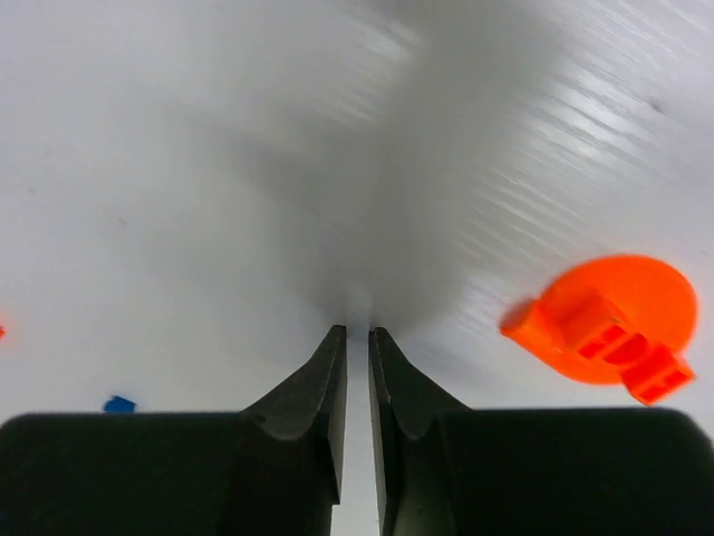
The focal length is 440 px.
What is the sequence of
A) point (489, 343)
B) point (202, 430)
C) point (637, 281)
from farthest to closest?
point (489, 343)
point (637, 281)
point (202, 430)

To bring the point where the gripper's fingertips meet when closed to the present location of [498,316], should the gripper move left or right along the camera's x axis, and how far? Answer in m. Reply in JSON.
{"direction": "right", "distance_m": 0.045}

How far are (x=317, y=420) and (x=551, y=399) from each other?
0.110 meters

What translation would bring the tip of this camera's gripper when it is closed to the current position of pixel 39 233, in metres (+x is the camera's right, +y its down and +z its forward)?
(-0.110, -0.035, 0.002)

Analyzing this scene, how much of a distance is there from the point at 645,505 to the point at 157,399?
0.194 m

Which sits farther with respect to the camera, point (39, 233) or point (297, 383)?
point (39, 233)

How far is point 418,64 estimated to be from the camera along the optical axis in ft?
0.351

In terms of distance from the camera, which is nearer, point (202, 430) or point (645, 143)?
point (202, 430)

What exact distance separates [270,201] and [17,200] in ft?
0.292

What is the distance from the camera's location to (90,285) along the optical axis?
0.159 meters

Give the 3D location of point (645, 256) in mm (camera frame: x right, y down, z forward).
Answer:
(79, -5, 123)

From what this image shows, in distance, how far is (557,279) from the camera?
130mm

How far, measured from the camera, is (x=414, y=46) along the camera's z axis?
0.105 meters

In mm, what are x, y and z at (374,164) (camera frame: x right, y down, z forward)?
(3, -30, 121)

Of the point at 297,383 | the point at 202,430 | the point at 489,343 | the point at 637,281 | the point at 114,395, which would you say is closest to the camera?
the point at 202,430

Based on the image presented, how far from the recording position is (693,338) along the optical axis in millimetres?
134

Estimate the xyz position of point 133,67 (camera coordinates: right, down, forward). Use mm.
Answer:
(-63, -56, 117)

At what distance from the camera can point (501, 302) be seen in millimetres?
137

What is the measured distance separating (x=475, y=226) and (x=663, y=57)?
0.058m

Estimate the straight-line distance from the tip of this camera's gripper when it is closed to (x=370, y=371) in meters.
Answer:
0.012

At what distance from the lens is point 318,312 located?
150 millimetres

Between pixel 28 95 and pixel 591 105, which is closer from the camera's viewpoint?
pixel 591 105

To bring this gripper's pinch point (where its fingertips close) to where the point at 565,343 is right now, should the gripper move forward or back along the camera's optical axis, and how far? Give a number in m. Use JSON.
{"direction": "back", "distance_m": 0.024}

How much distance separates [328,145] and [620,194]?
0.079 meters

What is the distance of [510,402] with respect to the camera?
15.8 cm

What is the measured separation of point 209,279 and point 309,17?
0.287ft

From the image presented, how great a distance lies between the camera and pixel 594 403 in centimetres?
15.2
